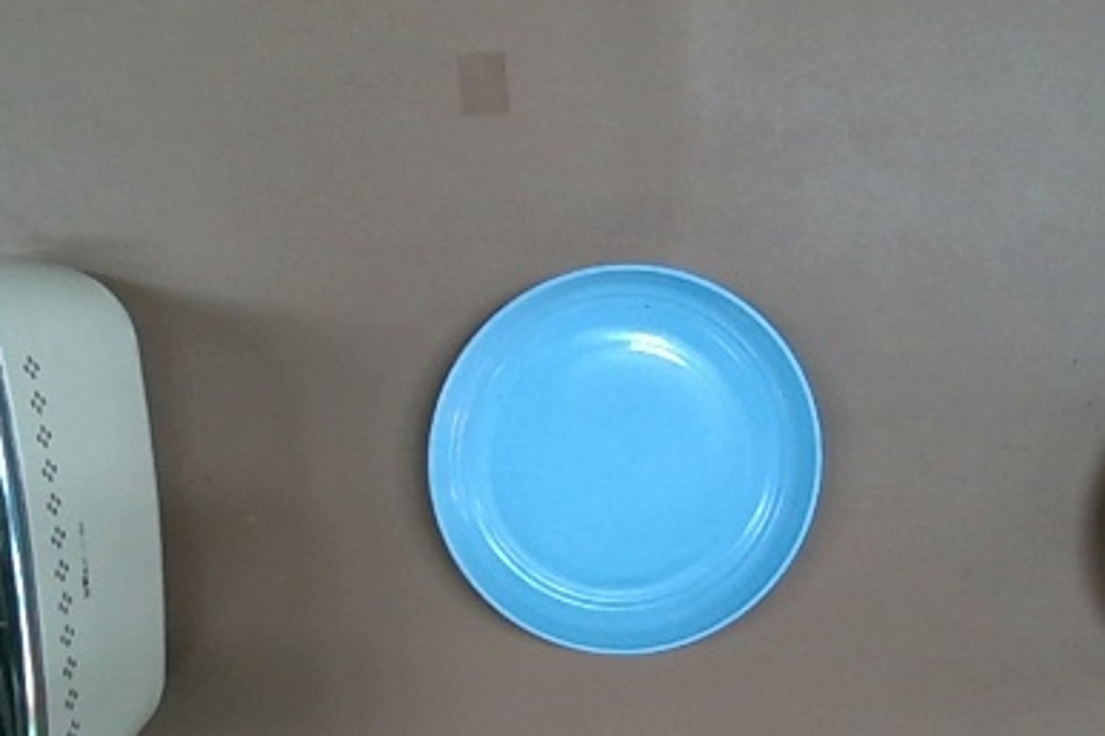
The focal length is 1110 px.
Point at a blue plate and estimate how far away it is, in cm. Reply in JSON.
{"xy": [626, 429], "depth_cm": 57.2}
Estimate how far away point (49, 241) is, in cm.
55.2
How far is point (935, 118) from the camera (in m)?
0.560
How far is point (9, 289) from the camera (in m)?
0.433
